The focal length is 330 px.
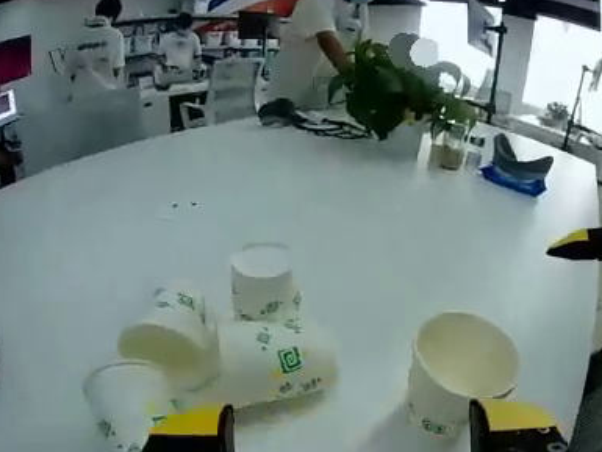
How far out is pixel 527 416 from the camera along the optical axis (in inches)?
2.89

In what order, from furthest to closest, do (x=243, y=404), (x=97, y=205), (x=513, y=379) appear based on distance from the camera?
(x=97, y=205), (x=243, y=404), (x=513, y=379)

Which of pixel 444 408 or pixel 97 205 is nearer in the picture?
pixel 444 408

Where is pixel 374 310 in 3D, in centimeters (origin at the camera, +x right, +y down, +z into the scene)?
(7.6, 8.8, 33.2)

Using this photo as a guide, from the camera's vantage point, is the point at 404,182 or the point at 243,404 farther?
the point at 404,182

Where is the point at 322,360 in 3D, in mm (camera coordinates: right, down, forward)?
(14, 95, 220)

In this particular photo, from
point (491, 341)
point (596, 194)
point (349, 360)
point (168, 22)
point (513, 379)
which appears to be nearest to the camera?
point (513, 379)

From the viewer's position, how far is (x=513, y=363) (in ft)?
0.53

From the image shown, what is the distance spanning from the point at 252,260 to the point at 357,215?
0.29m

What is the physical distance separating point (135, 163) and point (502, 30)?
227.3 cm

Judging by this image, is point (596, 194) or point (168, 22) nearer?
point (596, 194)

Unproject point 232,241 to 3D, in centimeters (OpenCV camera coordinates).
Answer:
(-9.5, 2.0, 44.8)

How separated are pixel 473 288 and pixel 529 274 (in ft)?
0.38

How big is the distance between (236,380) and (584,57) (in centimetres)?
590.1

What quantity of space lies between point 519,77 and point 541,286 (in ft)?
18.08

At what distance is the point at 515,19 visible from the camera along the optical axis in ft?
12.70

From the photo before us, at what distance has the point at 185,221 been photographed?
1.633 feet

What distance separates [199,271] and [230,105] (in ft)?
7.23

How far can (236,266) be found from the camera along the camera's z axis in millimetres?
255

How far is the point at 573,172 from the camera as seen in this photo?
39.05 inches

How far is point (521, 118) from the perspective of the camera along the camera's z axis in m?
2.99

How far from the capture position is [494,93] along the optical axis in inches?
73.46

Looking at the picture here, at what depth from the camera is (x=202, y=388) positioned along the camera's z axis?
9.52 inches
